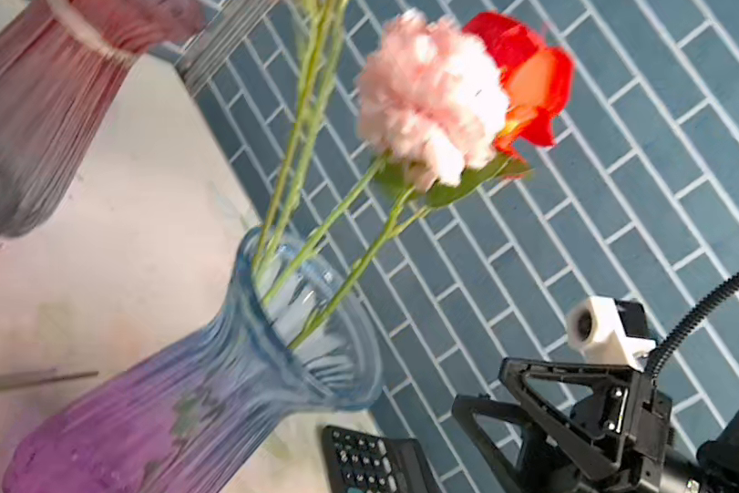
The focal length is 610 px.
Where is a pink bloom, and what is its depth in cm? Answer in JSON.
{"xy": [434, 103], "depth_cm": 28.2}
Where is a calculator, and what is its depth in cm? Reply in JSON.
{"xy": [380, 475], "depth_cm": 68.1}
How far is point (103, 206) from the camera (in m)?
0.584
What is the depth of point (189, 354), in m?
0.323
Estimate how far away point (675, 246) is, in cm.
68.6
